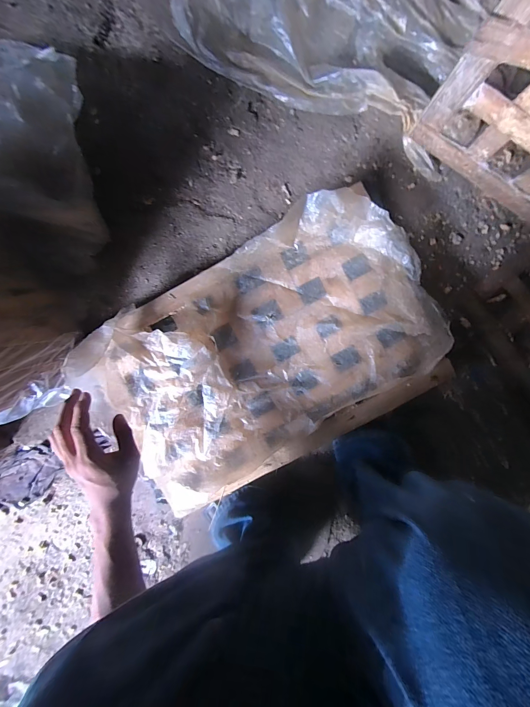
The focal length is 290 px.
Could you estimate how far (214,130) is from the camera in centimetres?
47.9

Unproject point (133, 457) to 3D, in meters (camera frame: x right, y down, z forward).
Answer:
(-0.182, 0.144, 0.398)

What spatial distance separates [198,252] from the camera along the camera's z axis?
49.9 centimetres

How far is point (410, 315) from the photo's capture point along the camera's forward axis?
1.533 feet

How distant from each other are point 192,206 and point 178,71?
8.19 inches

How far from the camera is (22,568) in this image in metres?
0.580

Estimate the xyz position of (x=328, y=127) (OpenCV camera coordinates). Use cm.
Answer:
(10.5, -37.3, 47.5)

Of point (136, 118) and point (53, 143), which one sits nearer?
point (53, 143)

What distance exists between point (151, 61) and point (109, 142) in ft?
0.496

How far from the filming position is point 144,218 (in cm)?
48.2

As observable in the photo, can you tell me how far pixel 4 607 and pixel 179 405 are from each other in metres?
0.592

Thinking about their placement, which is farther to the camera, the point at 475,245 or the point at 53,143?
the point at 475,245

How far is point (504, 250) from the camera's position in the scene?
48.9 cm

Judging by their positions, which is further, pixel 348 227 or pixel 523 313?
pixel 523 313

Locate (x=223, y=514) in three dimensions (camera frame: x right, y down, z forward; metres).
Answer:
(-0.074, 0.283, 0.506)

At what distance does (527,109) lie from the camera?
0.949 feet

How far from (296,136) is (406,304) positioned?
33.2 centimetres

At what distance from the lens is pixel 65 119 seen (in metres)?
0.423

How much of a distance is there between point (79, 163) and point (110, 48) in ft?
0.677

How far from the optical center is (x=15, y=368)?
1.314 ft

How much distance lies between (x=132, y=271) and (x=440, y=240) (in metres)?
0.531
